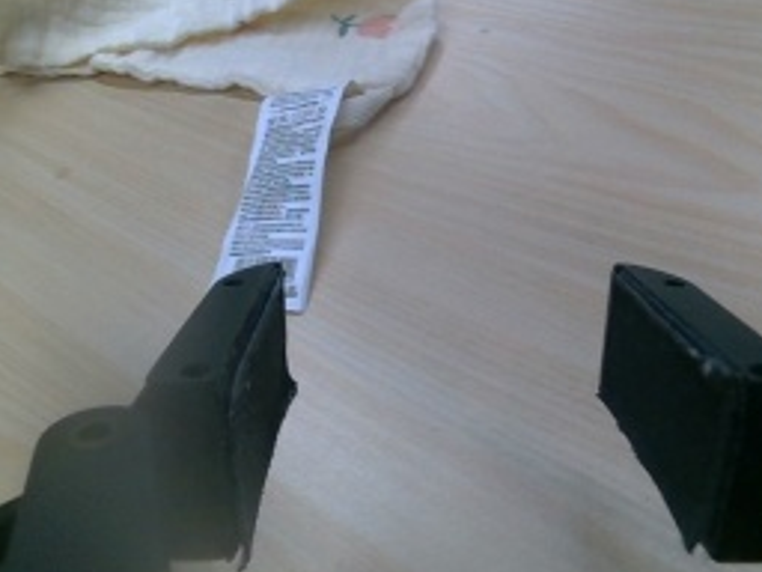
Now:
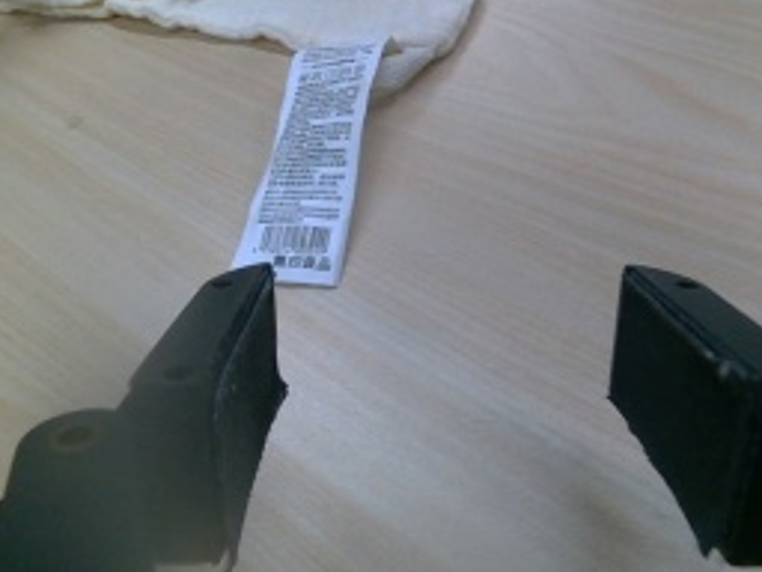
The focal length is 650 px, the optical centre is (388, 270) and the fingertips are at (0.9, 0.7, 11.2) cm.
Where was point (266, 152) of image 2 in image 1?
[238, 191]
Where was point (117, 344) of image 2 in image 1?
[102, 376]
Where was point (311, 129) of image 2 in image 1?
[277, 168]
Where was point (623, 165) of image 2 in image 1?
[571, 187]
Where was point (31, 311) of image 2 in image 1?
[21, 349]
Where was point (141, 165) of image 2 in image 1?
[123, 209]
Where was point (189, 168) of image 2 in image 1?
[167, 209]
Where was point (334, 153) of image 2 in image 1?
[299, 189]
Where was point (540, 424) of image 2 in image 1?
[527, 448]
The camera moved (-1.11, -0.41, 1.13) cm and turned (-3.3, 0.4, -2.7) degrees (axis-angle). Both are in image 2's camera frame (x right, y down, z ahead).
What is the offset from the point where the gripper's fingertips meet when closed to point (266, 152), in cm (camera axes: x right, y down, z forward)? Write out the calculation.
In image 1: (238, 191)
Lens distortion: small
With the camera's turn undone = (238, 191) rotated by (3.3, -0.4, 2.7) degrees = (237, 145)
Disparity in x = 237 - 266 = -29 px
Pixels from centre = 237 - 388 = -151 px
Depth = (focal length * move right - pixels from centre * move ahead) / disparity = (650 * (-1.11) - (-151) * 1.13) / (-29) = (-721.5 - (-170.63)) / (-29) = -550.87 / (-29) = 19.0 cm
Right of the camera = (x - centre x) * depth / focal length = (266 - 388) * 19.0 / 650 = -3.6 cm
Down from the camera = (y - centre y) * depth / focal length = (152 - 270) * 19.0 / 650 = -3.4 cm
From the fingertips = (right, down, depth) - fingertips = (-3.6, -3.4, 19.0) - (0.9, 0.7, 11.2) = (-4.5, -4.1, 7.8) cm
Between the fingers? no
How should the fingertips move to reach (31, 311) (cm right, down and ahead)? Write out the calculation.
In image 1: (21, 349)
Lens distortion: small
With the camera's turn undone = (21, 349) rotated by (3.3, -0.4, 2.7) degrees = (14, 294)
Disparity in x = 14 - 31 = -17 px
Pixels from centre = 14 - 388 = -374 px
Depth = (focal length * move right - pixels from centre * move ahead) / disparity = (650 * (-1.11) - (-374) * 1.13) / (-17) = (-721.5 - (-422.62)) / (-17) = -298.88 / (-17) = 17.6 cm
Right of the camera = (x - centre x) * depth / focal length = (31 - 388) * 17.6 / 650 = -9.7 cm
Down from the camera = (y - centre y) * depth / focal length = (311 - 270) * 17.6 / 650 = 1.1 cm
From the fingertips = (right, down, depth) - fingertips = (-9.7, 1.1, 17.6) - (0.9, 0.7, 11.2) = (-10.6, 0.4, 6.4) cm
Between the fingers? no
